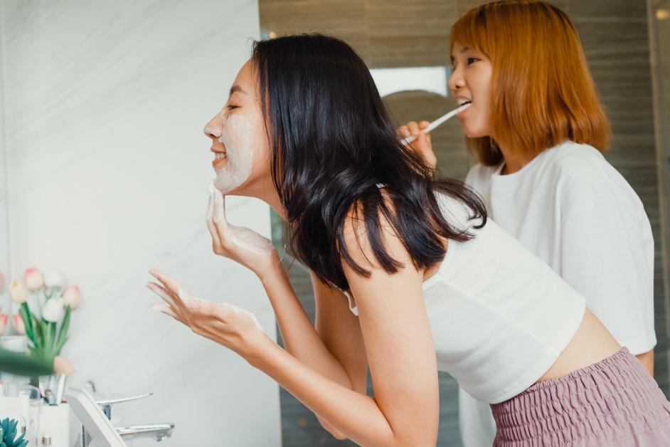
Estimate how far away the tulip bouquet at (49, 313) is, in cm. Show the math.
Edge pixels: (38, 268), (39, 357)
True size ≈ 17.1 cm
Apparent size = sqrt((39 - 38)^2 + (357 - 268)^2) = 89 px
Focal length ≈ 760 px
Depth = focal length * true size / apparent size = 760 * 17.1 / 89 = 146.0 cm
